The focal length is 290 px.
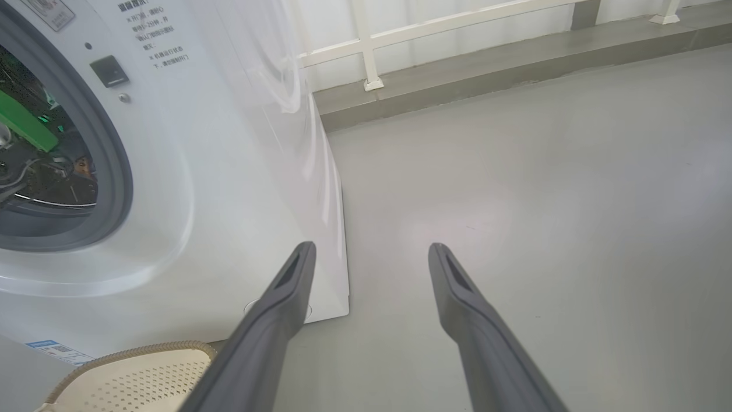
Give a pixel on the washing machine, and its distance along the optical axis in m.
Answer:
(223, 170), 0.256 m

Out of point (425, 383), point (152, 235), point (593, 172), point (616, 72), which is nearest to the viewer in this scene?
point (152, 235)

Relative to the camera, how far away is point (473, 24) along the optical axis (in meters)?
0.799

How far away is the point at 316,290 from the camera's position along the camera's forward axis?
405mm

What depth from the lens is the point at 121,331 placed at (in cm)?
43.7

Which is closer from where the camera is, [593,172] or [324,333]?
[324,333]

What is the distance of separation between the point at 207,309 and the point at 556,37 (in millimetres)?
1202

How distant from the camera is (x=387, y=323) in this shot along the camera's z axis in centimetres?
47.1

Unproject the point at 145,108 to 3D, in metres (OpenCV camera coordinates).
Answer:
(-0.181, -0.080, 0.227)

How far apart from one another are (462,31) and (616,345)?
89.5 cm

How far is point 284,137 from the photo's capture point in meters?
0.311

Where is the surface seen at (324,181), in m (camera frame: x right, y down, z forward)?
(-0.071, -0.042, 0.498)

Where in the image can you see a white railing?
(369, 48)

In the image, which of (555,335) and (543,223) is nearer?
(555,335)

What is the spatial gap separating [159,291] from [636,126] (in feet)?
3.261

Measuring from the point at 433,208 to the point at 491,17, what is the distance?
1.994ft

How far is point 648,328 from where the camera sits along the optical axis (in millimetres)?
375

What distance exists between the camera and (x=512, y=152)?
2.226 feet

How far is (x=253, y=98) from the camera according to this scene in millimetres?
245
